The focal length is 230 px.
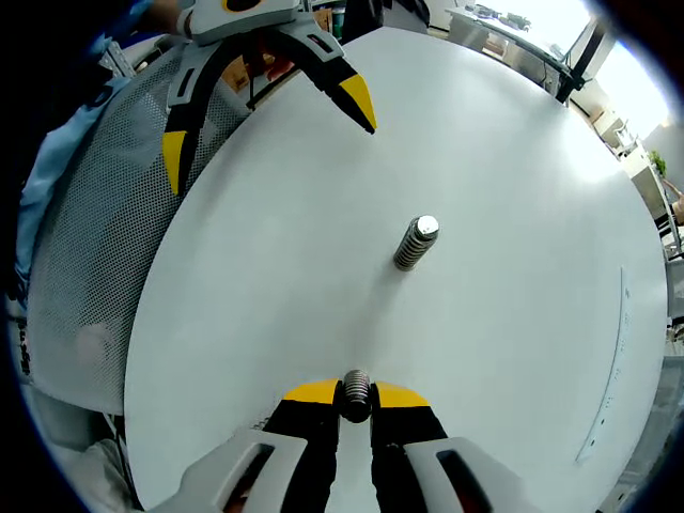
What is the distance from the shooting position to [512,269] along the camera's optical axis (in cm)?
15.5

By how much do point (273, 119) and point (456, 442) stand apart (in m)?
0.29

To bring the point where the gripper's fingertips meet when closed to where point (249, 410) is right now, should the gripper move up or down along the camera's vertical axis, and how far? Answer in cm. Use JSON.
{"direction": "down", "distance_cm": 4.3}

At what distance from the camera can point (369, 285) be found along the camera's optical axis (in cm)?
15.5

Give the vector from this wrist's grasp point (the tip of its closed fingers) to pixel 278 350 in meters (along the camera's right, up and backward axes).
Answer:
(-0.054, 0.007, -0.020)

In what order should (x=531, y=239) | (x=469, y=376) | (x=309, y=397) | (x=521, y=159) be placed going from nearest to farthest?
(x=309, y=397), (x=469, y=376), (x=531, y=239), (x=521, y=159)

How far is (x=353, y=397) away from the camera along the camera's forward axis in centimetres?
9.7

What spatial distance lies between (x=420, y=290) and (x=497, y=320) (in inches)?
2.73

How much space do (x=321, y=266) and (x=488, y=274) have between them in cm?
12.9

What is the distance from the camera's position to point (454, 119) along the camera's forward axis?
19.6cm

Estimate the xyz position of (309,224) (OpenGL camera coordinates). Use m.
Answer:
(-0.031, 0.035, -0.166)

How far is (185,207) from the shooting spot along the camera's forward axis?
0.17 m

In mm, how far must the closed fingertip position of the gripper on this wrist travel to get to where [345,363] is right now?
19

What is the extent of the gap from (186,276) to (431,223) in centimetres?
19.0

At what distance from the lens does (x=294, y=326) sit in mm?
149

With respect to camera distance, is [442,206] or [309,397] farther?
[442,206]

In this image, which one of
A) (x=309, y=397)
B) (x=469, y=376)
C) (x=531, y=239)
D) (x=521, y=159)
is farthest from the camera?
(x=521, y=159)

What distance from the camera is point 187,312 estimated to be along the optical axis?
151mm

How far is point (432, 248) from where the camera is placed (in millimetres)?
160

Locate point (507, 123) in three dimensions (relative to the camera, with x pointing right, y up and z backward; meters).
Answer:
(0.208, 0.198, -0.201)

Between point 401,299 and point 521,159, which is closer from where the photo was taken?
point 401,299

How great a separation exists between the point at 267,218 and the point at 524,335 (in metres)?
0.23

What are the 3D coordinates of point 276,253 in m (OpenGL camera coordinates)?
(-0.055, 0.013, -0.161)

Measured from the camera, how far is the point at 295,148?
18.5 centimetres

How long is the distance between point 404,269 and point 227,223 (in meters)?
0.15

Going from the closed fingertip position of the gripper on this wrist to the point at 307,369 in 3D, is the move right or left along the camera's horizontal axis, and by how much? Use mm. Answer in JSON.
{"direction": "left", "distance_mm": 34}

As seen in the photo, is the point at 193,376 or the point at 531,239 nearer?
the point at 193,376
